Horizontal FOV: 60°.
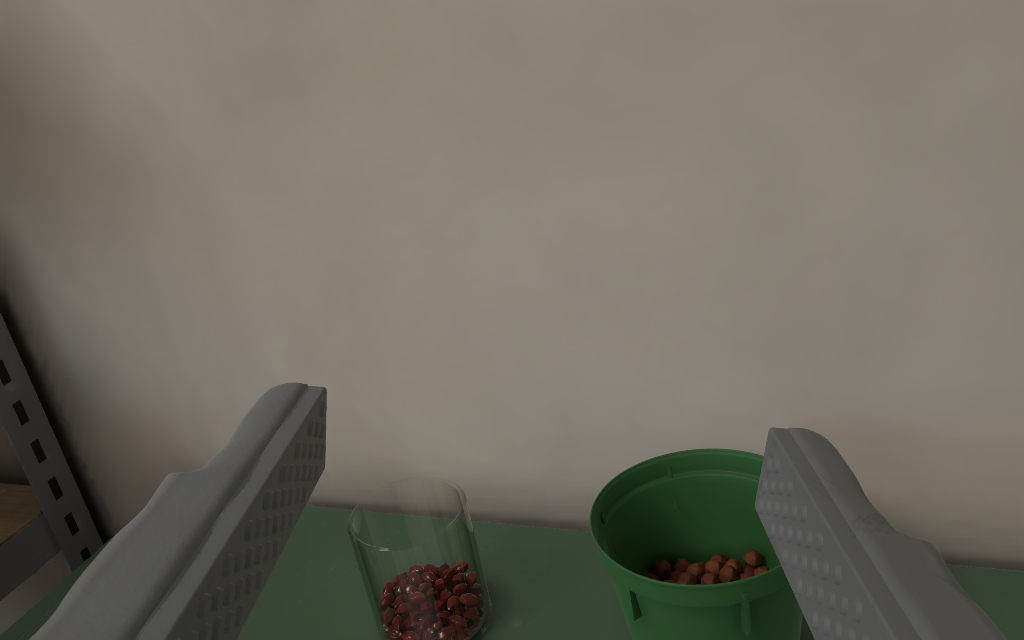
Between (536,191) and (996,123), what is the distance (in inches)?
9.35

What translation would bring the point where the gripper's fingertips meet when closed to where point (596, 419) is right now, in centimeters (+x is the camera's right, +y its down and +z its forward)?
(4.9, 4.1, 41.0)

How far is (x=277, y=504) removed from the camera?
13.3cm

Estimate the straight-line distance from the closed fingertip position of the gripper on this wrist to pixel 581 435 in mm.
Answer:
425

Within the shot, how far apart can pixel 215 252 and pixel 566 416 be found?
0.897 ft

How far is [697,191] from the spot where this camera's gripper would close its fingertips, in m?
0.347

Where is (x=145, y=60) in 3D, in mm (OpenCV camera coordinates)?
(-239, -169, 580)

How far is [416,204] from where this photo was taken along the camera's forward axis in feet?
1.818

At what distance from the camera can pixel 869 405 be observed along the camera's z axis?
0.505m

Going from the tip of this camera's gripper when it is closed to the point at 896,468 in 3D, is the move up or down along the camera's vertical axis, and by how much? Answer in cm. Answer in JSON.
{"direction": "down", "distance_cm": 6.2}

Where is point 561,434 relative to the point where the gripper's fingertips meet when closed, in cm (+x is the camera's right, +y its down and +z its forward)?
(2.7, 5.2, 42.5)

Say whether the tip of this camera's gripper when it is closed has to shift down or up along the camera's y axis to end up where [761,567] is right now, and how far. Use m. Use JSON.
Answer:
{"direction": "down", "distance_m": 0.109}

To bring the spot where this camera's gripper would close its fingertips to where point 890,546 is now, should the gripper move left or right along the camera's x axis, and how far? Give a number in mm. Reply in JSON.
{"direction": "right", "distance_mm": 47}

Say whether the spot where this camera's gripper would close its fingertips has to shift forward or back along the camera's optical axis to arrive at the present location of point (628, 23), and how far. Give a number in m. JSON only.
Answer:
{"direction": "forward", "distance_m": 0.295}

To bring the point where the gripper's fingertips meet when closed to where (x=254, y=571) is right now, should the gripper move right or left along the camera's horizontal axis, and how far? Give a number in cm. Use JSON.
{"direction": "left", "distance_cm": 4.2}

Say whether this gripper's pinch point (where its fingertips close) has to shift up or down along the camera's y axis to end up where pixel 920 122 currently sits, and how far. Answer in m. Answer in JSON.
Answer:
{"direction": "up", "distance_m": 0.120}

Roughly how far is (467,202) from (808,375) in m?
0.224

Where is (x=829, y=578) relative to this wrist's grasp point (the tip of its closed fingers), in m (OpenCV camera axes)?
(0.039, 0.013, -0.039)

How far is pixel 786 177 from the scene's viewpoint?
0.466 m

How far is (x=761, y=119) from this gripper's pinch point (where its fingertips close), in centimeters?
34.1
